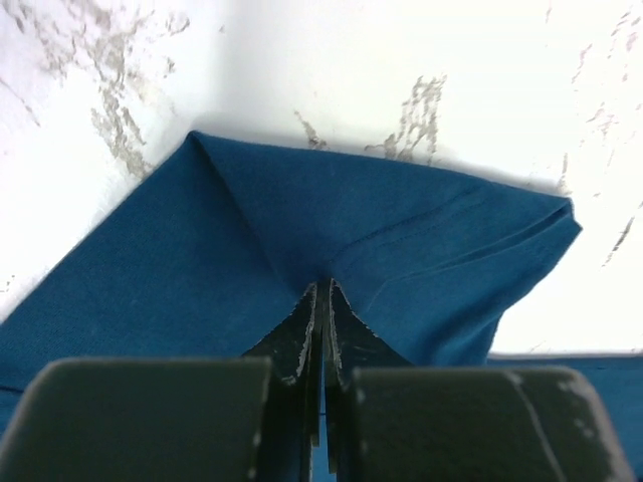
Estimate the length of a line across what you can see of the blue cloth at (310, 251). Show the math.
Real span ≈ 22.3 cm
Opposite edges: (40, 285), (573, 219)
Apparent span = √((573 − 40)² + (285 − 219)²) = 537 px
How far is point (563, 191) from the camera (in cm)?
18.7
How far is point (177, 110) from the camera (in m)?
0.120
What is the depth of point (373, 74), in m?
0.135
